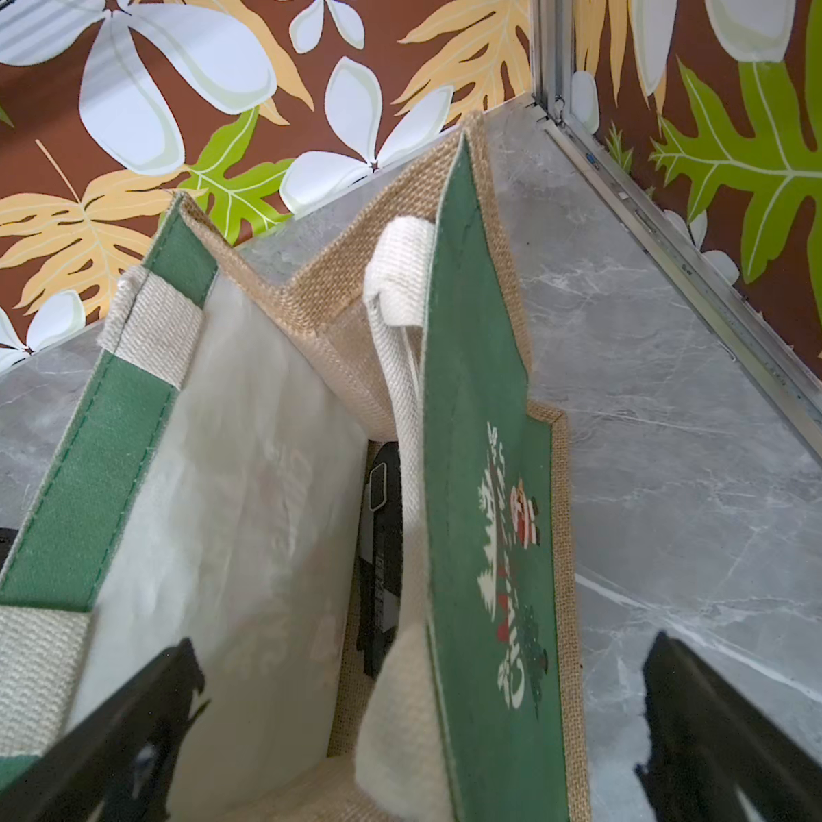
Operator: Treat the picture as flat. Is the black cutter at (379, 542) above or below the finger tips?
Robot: above
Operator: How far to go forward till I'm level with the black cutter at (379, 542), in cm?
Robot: 19.7
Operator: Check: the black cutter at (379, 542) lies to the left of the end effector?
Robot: yes
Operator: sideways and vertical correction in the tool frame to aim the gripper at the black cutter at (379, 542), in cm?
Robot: 2.4 to the left, 14.2 down
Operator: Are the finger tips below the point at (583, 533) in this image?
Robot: yes
